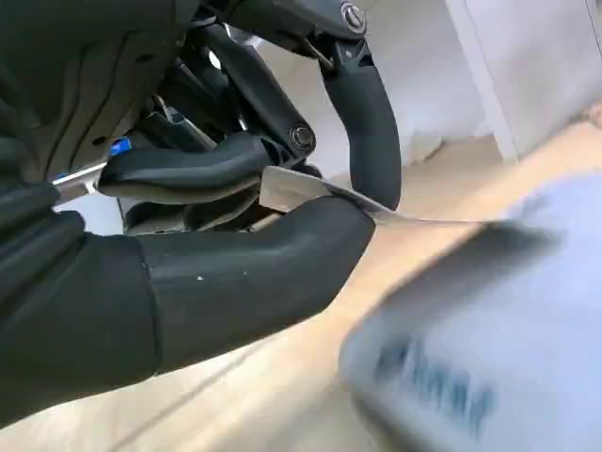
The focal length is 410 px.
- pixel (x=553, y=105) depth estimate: 355 mm.
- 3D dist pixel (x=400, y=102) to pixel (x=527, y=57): 282 mm.
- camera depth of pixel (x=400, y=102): 615 mm.
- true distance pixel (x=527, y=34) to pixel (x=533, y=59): 23 mm.
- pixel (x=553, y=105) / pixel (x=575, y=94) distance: 38 mm.
